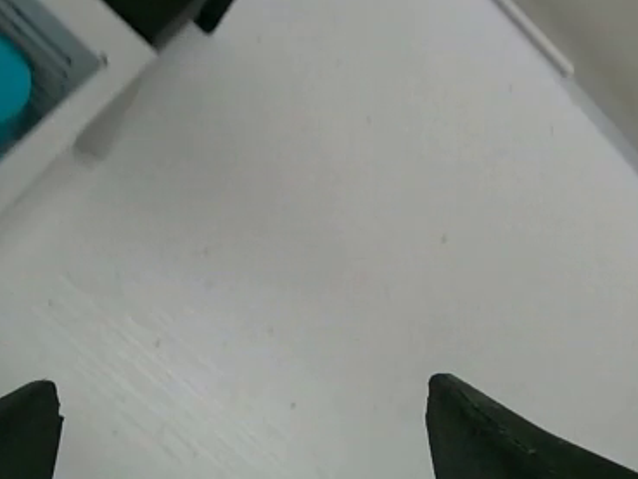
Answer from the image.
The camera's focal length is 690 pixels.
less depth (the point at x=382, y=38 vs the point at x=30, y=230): the point at x=30, y=230
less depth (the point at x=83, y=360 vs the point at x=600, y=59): the point at x=83, y=360
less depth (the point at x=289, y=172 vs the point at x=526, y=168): the point at x=289, y=172
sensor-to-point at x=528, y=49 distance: 53.3 centimeters
